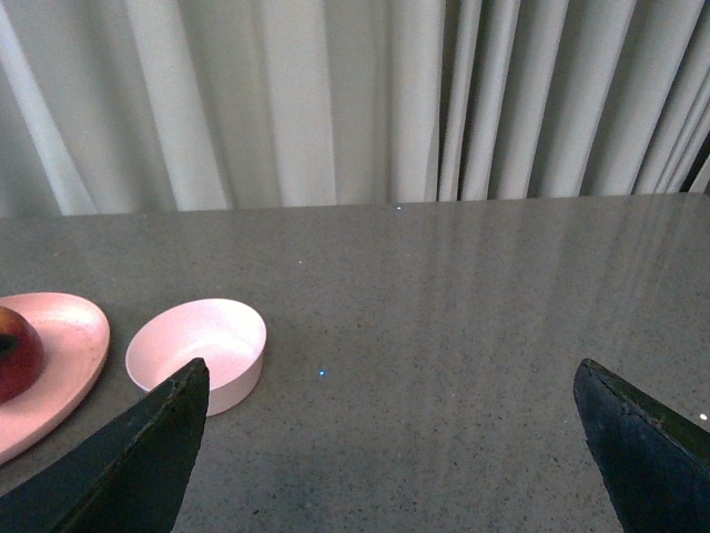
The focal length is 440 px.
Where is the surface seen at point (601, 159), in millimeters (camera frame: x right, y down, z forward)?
(399, -182, 711)

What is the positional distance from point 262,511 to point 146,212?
56.1 cm

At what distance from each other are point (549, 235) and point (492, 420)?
1.202 ft

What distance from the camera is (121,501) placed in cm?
6.9

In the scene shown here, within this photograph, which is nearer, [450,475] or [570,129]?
[450,475]

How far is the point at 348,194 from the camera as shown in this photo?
28.26 inches

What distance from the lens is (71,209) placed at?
710 millimetres

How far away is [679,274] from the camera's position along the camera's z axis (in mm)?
549

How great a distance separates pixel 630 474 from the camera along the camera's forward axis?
82 mm

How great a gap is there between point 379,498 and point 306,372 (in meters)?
0.137

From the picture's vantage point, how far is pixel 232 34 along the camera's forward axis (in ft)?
1.962

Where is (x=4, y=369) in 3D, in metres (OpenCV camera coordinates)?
(-0.292, 0.081, 0.364)

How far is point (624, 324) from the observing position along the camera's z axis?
46.9 centimetres

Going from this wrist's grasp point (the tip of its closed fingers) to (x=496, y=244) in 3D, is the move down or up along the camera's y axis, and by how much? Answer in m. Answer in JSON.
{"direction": "up", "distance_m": 0.060}

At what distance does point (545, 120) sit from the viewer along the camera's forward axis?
25.98 inches

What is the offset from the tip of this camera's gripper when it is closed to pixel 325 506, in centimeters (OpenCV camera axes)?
(-2.9, 14.1, 20.6)

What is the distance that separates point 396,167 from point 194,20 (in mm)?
343

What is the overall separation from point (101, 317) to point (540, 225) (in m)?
0.592

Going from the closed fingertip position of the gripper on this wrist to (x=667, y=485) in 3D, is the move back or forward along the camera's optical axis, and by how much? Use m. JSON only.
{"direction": "back", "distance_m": 0.026}

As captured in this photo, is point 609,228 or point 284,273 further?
point 609,228

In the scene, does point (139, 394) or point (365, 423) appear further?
point (139, 394)

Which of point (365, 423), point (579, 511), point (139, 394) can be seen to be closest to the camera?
point (579, 511)

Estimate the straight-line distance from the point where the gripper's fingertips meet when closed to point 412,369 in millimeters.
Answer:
325

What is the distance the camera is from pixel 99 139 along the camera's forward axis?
0.651 m

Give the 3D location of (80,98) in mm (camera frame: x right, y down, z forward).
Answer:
(-385, -243, 613)

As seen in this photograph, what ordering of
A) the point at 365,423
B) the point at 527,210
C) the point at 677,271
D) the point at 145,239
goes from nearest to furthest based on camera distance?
the point at 365,423, the point at 677,271, the point at 145,239, the point at 527,210
